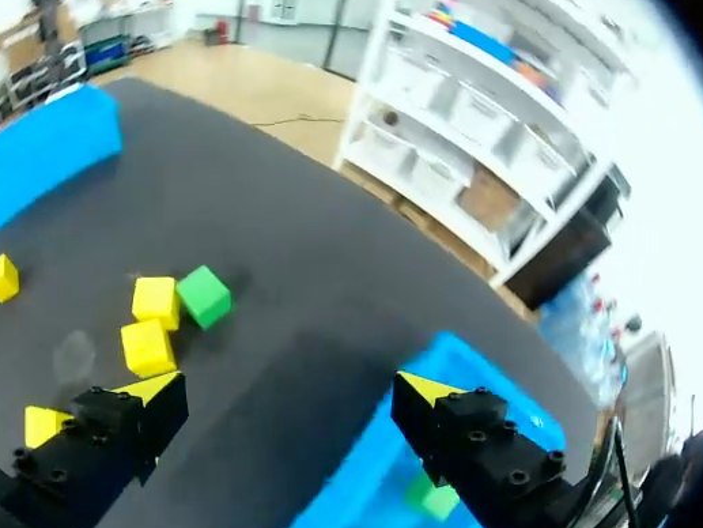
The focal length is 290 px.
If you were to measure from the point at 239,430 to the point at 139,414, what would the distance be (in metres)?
0.130

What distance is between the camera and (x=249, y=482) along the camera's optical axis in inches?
5.48

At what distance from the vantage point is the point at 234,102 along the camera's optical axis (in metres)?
1.741

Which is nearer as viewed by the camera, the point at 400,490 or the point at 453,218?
the point at 400,490

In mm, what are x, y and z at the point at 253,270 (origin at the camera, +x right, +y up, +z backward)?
(-82, -5, -234)

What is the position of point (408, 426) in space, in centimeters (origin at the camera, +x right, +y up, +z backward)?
(2.3, -5.8, -9.2)

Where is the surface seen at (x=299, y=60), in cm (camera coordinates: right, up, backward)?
(-48.3, 238.8, -271.2)

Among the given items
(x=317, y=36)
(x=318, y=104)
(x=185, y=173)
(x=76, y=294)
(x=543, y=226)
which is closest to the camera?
(x=76, y=294)

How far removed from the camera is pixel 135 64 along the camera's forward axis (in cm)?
194.5

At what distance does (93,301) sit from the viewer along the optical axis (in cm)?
16.4

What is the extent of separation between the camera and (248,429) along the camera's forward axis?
16.1 centimetres

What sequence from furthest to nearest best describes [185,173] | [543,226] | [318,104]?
[318,104], [543,226], [185,173]

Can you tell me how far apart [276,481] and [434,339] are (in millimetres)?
179

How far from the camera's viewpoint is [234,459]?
0.477 feet

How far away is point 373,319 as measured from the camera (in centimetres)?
24.5

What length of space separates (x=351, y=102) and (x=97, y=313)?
253.8 centimetres

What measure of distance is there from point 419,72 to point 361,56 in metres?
1.980

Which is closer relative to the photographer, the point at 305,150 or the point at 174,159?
the point at 174,159

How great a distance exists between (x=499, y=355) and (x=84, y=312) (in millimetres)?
397

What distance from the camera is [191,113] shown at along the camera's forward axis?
0.345 metres

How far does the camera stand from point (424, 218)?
1.536 meters

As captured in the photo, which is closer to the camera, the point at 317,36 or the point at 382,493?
the point at 382,493

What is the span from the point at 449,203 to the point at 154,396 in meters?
1.491
